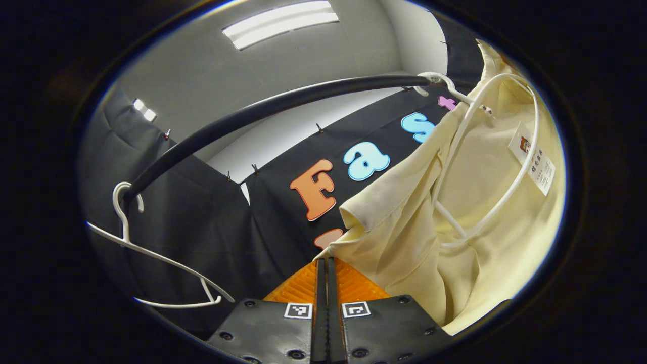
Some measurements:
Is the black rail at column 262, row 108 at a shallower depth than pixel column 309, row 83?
Yes.
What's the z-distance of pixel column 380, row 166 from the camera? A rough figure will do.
73 centimetres.
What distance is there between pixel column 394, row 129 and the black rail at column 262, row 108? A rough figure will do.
88 centimetres.
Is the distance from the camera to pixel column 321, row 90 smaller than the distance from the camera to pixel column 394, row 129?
Yes.
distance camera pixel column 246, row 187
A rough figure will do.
107 centimetres.
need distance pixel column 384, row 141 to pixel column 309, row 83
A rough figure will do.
158 centimetres.
